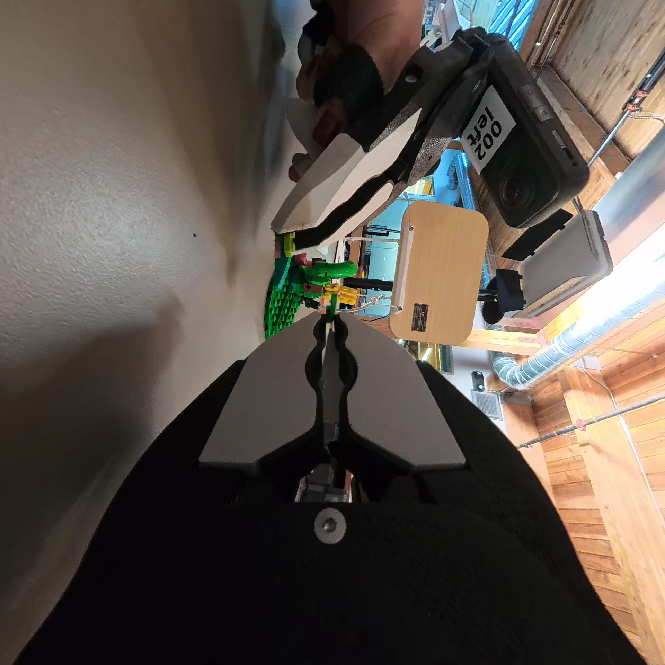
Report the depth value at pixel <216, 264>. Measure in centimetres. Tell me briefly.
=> From where the picture was taken, pixel <216, 264> is about 12 cm away.
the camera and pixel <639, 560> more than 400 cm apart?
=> nope
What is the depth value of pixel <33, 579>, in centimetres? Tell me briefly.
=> In this image, the depth of pixel <33, 579> is roughly 6 cm.
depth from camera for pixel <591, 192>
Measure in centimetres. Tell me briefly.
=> Seen from the camera, pixel <591, 192> lies at a depth of 336 cm.
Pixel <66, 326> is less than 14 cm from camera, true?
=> yep
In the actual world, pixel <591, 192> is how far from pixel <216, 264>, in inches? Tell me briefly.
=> The actual distance between pixel <591, 192> and pixel <216, 264> is close to 190 in.
